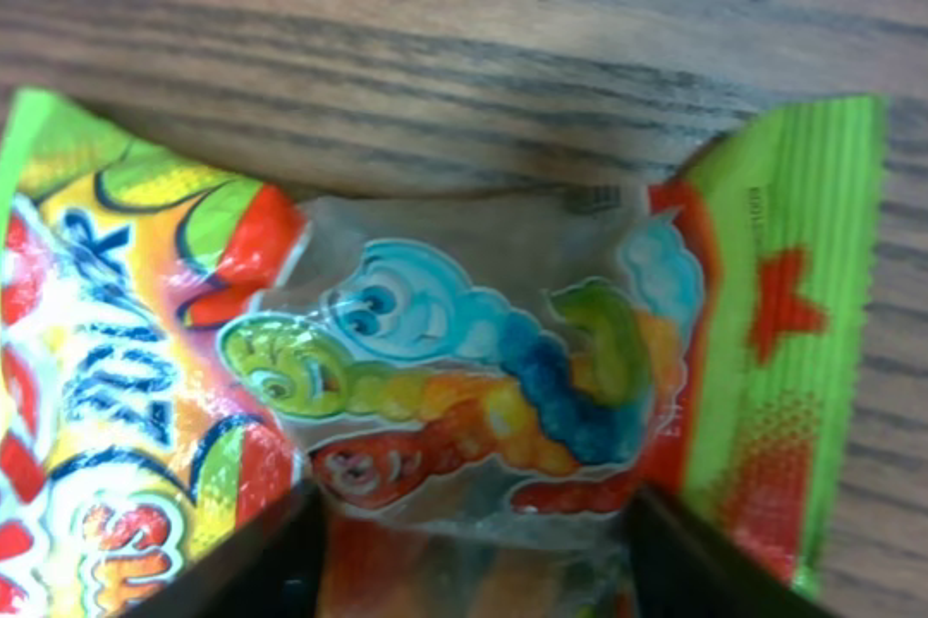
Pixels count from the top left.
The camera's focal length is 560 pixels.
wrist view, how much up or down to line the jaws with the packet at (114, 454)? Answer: A correction of 0.3 inches up.
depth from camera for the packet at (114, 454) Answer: Its depth is about 3.8 inches.
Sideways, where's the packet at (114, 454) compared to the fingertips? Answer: Approximately 2.5 inches to the left.
